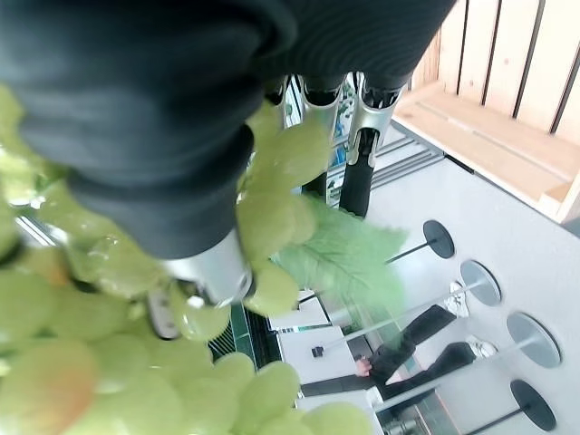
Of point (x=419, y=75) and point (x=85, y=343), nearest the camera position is point (x=85, y=343).
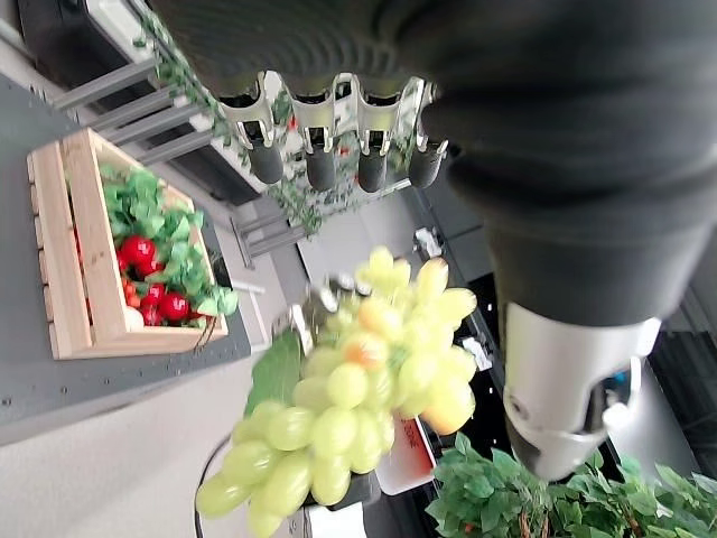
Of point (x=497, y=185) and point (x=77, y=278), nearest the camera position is point (x=497, y=185).
